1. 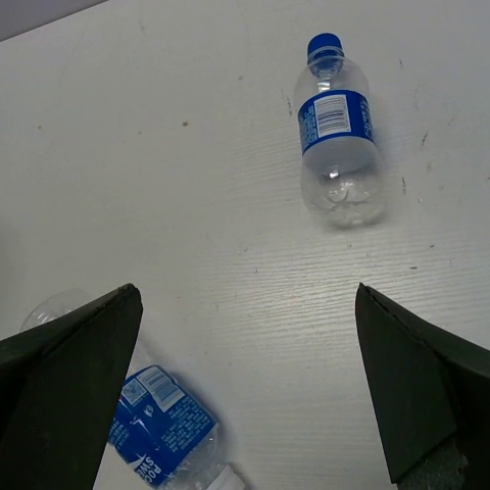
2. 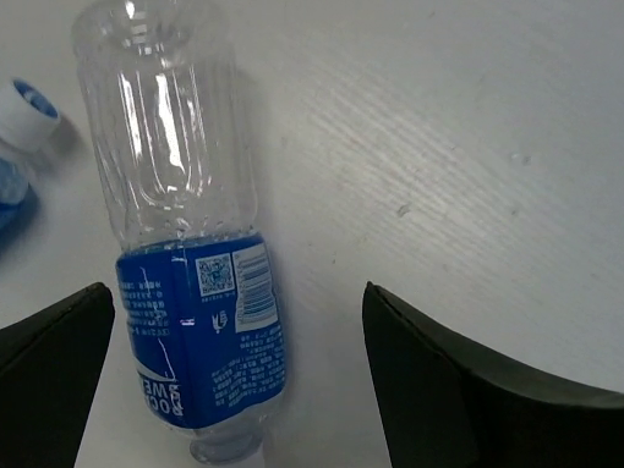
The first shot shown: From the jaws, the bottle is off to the right as seen in the photo.
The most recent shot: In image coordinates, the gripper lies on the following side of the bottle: right.
